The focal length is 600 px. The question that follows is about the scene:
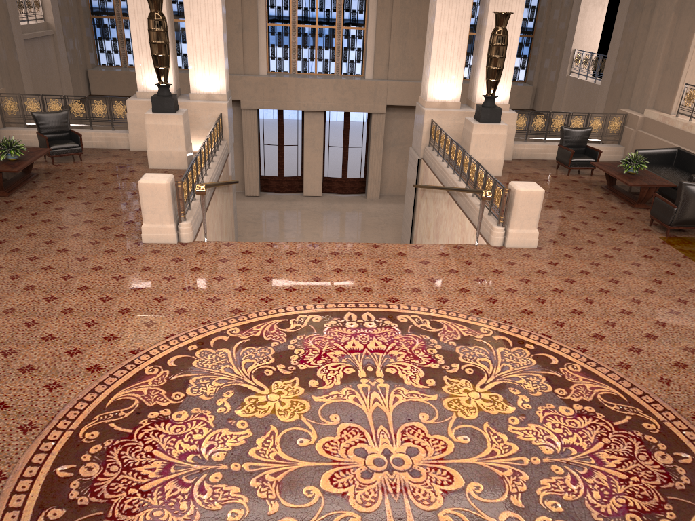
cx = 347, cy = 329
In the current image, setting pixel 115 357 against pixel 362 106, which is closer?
pixel 115 357

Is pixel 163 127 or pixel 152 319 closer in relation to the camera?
pixel 152 319

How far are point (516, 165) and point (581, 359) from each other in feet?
25.3

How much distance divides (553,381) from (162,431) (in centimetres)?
338

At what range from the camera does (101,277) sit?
6827 millimetres

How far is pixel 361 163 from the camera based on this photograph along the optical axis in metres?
19.7

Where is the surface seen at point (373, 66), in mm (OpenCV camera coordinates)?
(794, -7974, 18170)

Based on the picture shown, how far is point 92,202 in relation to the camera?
913 cm

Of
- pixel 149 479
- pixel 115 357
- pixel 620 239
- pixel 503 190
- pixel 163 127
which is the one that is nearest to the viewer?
pixel 149 479

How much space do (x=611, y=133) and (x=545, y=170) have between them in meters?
2.73

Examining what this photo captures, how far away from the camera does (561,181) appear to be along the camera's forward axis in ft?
37.5

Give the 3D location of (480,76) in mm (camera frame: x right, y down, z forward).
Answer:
(2709, -5136, 12144)

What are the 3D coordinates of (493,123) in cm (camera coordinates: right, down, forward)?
(272, -386, 1119)

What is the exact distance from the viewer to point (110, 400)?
4.85 m

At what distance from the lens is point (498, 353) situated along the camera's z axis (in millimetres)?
5759

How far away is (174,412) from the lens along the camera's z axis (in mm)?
4756

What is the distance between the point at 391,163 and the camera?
65.3 ft

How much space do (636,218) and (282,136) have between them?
1237cm

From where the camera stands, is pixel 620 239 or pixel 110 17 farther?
pixel 110 17

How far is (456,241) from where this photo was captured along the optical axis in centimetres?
987

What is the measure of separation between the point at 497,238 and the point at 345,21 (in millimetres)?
12880

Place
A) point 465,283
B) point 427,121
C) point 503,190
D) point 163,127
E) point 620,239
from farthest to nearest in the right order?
point 427,121, point 163,127, point 620,239, point 503,190, point 465,283

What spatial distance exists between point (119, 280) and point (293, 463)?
3653 millimetres
